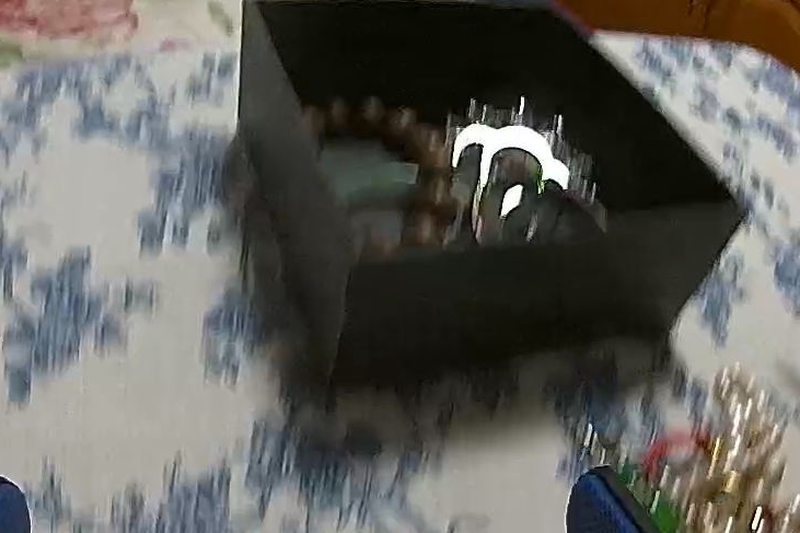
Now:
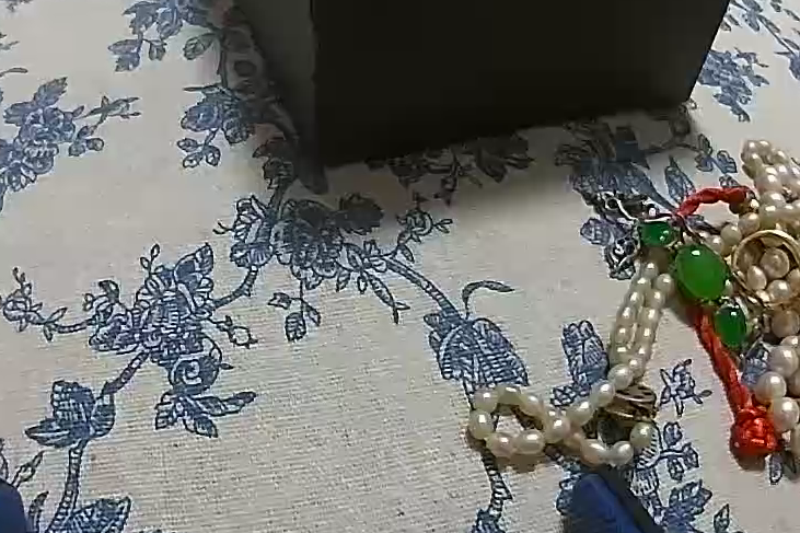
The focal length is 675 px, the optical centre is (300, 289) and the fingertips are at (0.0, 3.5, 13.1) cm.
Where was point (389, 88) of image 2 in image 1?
[404, 337]
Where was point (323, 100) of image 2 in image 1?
[344, 346]
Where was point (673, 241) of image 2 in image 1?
[639, 482]
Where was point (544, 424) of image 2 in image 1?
out of view
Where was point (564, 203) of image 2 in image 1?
[546, 438]
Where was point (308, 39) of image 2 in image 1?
[339, 301]
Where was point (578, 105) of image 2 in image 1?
[570, 337]
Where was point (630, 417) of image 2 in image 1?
out of view
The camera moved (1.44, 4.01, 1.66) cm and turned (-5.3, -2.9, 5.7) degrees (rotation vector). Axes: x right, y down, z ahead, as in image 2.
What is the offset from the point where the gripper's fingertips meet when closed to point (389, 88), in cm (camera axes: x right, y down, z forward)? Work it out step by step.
Match in image 1: (404, 337)
Lens distortion: small
Corrected for the turn = (404, 337) rotated by (5.3, 2.9, -5.7) degrees = (440, 262)
Parallax in y = 262 - 88 = 174 px
Pixels from centre = 262 - 289 = -27 px
Depth = (focal length * move down - pixels from centre * move ahead) / parallax = (675 * 4.01 - (-27) * 1.66) / 174 = (2706.75 - (-44.82)) / 174 = 2751.57 / 174 = 15.8 cm
Right of the camera ≈ 2.2 cm
Down from the camera ≈ -4.9 cm
Offset = (right, down, depth) - fingertips = (2.2, -4.9, 15.8) - (0.0, 3.5, 13.1) = (2.2, -8.4, 2.7) cm
Would the fingertips close on that exact spot? no
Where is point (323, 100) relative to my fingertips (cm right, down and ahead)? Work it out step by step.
Match in image 1: (344, 346)
Lens distortion: small
Corrected for the turn = (344, 346) rotated by (5.3, 2.9, -5.7) degrees = (381, 277)
Parallax in y = 277 - 100 = 177 px
Pixels from centre = 277 - 289 = -12 px
Depth = (focal length * move down - pixels from centre * move ahead) / parallax = (675 * 4.01 - (-12) * 1.66) / 177 = (2706.75 - (-19.92)) / 177 = 2726.67 / 177 = 15.4 cm
Right of the camera ≈ 0.5 cm
Down from the camera ≈ -4.5 cm
Offset = (right, down, depth) - fingertips = (0.5, -4.5, 15.4) - (0.0, 3.5, 13.1) = (0.5, -8.0, 2.3) cm
Would the fingertips close on that exact spot? no
